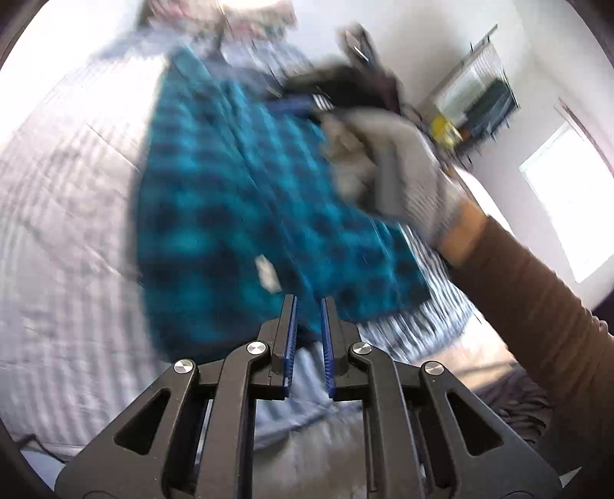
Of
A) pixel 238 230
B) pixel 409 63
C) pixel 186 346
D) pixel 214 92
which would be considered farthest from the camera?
pixel 409 63

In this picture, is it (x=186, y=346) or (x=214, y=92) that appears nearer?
(x=186, y=346)

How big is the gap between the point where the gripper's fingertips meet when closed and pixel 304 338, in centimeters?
11.9

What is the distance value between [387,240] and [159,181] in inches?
13.32

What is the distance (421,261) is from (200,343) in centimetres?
39.5

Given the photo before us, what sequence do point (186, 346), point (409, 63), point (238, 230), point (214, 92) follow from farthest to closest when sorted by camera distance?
point (409, 63), point (214, 92), point (238, 230), point (186, 346)

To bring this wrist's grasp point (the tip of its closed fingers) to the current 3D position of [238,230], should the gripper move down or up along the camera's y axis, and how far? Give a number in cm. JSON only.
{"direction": "up", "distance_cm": 5.1}

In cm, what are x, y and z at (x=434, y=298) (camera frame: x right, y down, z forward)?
(23.2, 9.5, 37.6)

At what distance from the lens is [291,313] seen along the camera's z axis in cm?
10.3

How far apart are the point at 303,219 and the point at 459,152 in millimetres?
2879

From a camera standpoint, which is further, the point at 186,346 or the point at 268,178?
the point at 268,178

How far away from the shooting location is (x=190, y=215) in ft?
0.76

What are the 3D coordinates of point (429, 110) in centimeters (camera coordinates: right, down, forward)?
(129.9, -141.9, 196.4)

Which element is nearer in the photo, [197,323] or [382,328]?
[197,323]

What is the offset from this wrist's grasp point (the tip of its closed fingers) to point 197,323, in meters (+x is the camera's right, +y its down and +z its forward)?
(-0.096, 0.034, 0.056)

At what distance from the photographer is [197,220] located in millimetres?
233

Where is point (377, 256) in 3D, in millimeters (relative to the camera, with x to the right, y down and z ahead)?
(101, 16, 329)

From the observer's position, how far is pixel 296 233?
28.7 centimetres

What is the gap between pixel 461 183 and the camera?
1.54m

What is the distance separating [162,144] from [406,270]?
0.41 meters

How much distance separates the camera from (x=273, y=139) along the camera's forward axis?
377mm

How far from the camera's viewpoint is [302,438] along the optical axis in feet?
0.54

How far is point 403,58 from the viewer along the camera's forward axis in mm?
1520

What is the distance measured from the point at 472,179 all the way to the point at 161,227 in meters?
2.46

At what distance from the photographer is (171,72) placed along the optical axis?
0.35 meters

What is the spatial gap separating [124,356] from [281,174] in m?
0.30

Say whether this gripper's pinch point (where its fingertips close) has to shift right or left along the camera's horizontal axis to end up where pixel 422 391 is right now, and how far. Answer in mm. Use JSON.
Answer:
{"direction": "right", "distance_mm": 37}
